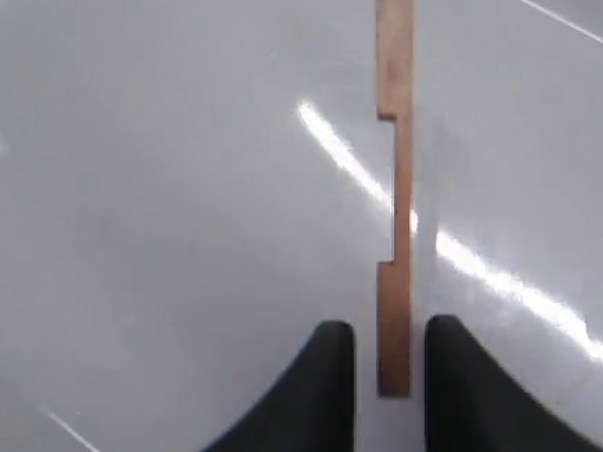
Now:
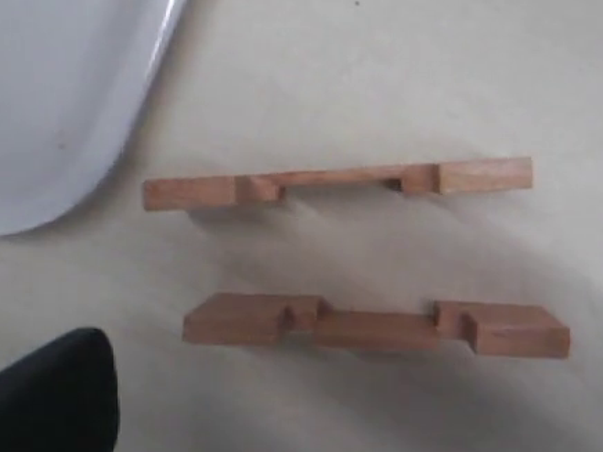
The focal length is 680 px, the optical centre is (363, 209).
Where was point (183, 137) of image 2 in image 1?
out of view
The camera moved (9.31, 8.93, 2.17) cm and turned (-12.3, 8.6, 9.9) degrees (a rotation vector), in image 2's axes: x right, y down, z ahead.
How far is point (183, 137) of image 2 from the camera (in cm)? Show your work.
Match in image 1: out of view, so can't triangulate
Depth ≈ 15.5 cm
